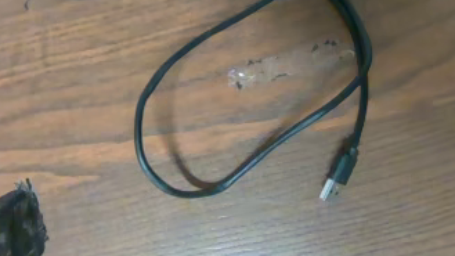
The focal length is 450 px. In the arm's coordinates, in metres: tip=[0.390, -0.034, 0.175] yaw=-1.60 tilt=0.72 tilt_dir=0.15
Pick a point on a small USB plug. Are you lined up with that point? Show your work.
Small USB plug: pixel (346, 161)
Going straight down, the gripper lands at: (297, 210)
Gap right in the image ≈ 0.030 m
Gap up in the image ≈ 0.028 m
Image right, in the arm's axes = (cos(yaw), sin(yaw)) = (cos(-1.60), sin(-1.60)) = (-0.029, -1.000)
Image up, in the arm's axes = (-sin(yaw), cos(yaw)) = (1.000, -0.029)
Move = gap right * image right + gap up * image up = 0.030 * (-0.029, -1.000) + 0.028 * (1.000, -0.029) = (0.027, -0.031) m
New position = tip + move = (0.390, -0.034) + (0.027, -0.031) = (0.417, -0.065) m
Distance to move = sqrt(0.027^2 + (-0.031)^2) = 0.041 m
Lined up (within 0.02 m)? 0.041 >= 0.02, so no
